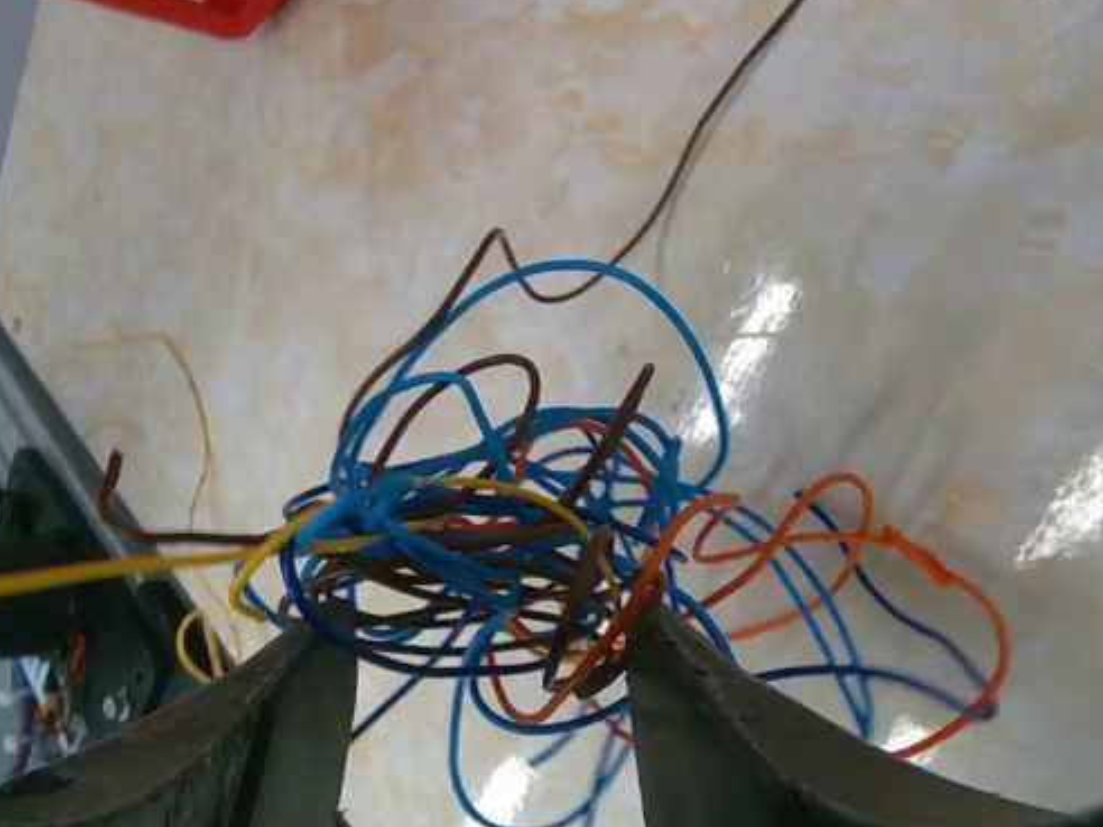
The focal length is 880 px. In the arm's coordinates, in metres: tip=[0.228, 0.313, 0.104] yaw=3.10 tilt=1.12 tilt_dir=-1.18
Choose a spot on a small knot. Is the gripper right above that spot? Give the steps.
Small knot: pixel (911, 550)
Spot straight below the gripper: (731, 603)
Error right in the image ≈ 0.043 m
Error up in the image ≈ 0.013 m
Image right, in the arm's axes = (cos(yaw), sin(yaw)) = (cos(3.10), sin(3.10)) = (-0.999, 0.042)
Image up, in the arm's axes = (-sin(yaw), cos(yaw)) = (-0.042, -0.999)
Move = error right · image right + error up · image up = 0.043 · (-0.999, 0.042) + 0.013 · (-0.042, -0.999) = (-0.044, -0.011) m
Goal = tip + move = (0.228, 0.313) + (-0.044, -0.011) = (0.184, 0.302) m
Distance to move = √((-0.044)² + (-0.011)²) = 0.045 m
Lined up (within 0.02 m)? 0.045 ≥ 0.02, so no
